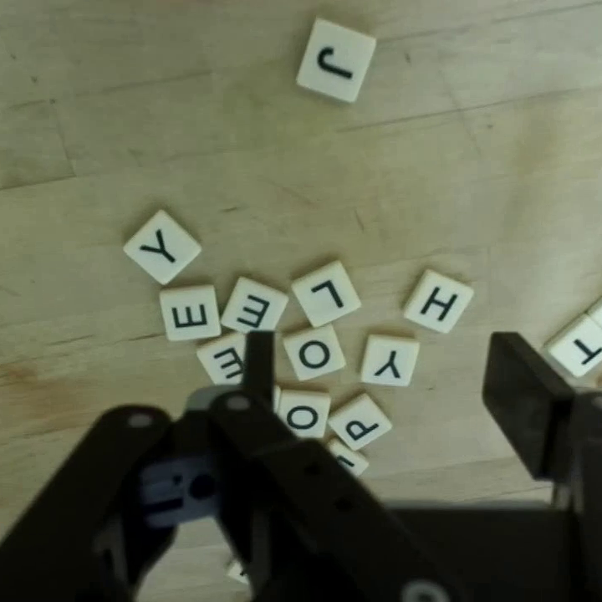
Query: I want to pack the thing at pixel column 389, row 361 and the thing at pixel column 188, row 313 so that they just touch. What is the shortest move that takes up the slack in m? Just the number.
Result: 0.05
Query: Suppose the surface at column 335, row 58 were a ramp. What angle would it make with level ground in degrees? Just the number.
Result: 2
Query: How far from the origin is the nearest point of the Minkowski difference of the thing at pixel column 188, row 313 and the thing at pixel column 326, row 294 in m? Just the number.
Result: 0.03
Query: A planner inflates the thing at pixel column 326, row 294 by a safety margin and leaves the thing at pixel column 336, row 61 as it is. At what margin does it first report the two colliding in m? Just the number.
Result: 0.05
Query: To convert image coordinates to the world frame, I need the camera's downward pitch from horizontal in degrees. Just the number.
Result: 64
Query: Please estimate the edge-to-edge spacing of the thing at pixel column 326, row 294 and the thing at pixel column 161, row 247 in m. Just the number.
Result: 0.03
